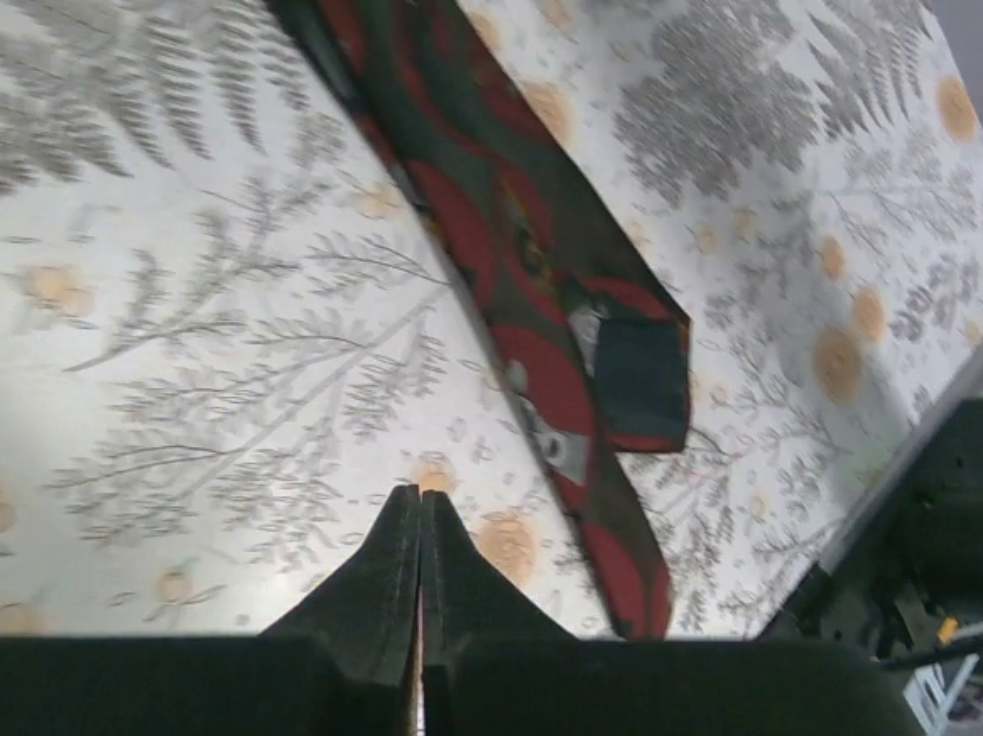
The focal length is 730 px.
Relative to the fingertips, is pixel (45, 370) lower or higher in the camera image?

Pixel (45, 370) is higher in the camera image.

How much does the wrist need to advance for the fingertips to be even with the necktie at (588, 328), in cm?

Close to 12.6 cm.

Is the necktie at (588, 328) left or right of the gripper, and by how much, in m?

It comes to 0.062 m right.

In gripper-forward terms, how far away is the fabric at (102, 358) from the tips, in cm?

6.5 cm forward.

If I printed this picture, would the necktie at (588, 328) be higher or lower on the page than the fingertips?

In the picture, the necktie at (588, 328) appears higher than the fingertips.

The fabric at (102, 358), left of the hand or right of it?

From what I can see, left.

